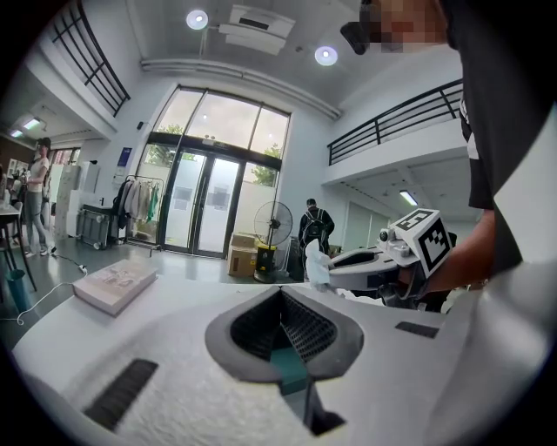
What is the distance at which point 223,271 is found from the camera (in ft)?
7.82

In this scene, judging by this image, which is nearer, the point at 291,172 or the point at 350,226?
the point at 291,172

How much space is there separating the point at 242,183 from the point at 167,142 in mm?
2241

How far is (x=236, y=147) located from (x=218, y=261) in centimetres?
285.7

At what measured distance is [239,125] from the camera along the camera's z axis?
305.8 cm

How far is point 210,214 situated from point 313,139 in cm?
362.2

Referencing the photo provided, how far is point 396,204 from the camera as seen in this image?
4275 millimetres

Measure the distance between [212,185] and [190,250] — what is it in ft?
5.45

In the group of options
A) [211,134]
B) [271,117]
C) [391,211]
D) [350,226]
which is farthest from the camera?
[391,211]

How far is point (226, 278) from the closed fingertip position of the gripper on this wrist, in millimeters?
2433

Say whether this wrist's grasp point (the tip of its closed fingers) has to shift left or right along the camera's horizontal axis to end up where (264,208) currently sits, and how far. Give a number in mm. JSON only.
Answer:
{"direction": "left", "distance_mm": 304}

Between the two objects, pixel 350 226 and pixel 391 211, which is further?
pixel 391 211

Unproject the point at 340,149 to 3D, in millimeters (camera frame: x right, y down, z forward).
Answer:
(1750, -2068, 3273)

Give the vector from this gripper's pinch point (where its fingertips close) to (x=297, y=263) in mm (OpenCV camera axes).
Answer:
(362, 809, 2518)

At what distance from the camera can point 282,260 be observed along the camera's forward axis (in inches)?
125.28

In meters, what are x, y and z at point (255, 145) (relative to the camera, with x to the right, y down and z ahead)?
(-0.646, -2.059, 3.242)

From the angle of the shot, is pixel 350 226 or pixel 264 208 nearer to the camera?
pixel 264 208

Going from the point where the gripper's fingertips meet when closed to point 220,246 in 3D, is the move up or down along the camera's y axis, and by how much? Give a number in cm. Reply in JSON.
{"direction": "down", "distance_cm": 57.1}

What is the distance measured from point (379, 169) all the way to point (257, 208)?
115.76 inches

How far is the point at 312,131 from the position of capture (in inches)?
138.98

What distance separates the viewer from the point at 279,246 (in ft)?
10.36

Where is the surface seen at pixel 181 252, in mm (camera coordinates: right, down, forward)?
(-2364, 736, 2709)

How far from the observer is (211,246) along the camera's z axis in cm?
299.2

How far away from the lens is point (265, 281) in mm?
2316

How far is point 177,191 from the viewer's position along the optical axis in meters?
2.64

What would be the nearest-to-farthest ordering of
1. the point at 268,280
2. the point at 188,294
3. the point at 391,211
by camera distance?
1. the point at 188,294
2. the point at 268,280
3. the point at 391,211

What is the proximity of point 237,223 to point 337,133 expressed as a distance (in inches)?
159.59
